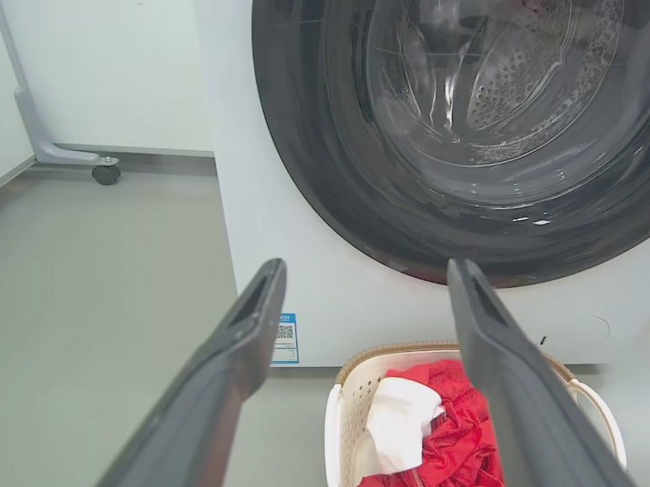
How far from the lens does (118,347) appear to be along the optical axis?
73.6 centimetres

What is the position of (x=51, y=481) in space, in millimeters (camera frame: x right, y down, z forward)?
(-354, 309, 534)

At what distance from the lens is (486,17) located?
388mm

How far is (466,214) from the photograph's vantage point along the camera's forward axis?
45.3 centimetres

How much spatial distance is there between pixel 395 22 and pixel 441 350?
0.37 meters

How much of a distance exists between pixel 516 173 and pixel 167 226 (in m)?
0.87

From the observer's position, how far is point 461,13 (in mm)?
384

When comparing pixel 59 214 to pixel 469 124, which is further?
pixel 59 214

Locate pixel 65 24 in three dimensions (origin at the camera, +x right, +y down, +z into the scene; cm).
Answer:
(-70.5, -59.8, 117.2)

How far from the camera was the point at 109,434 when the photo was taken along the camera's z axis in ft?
1.95

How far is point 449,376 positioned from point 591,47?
393mm

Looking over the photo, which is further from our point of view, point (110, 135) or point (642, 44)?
point (110, 135)

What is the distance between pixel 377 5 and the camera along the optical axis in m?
0.35

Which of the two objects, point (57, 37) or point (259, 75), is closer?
point (259, 75)

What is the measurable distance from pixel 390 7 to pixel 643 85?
0.903 ft

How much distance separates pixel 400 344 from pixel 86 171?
128.0 cm

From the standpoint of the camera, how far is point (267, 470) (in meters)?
0.54

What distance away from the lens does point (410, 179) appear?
44.6cm

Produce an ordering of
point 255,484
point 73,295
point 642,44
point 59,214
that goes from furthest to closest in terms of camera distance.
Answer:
point 59,214 > point 73,295 > point 255,484 > point 642,44

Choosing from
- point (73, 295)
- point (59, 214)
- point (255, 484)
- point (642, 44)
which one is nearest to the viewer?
point (642, 44)

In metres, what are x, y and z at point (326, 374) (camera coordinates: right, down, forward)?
(0.005, 0.219, 0.672)

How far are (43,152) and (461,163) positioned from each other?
1372mm

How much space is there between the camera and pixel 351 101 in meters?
0.40
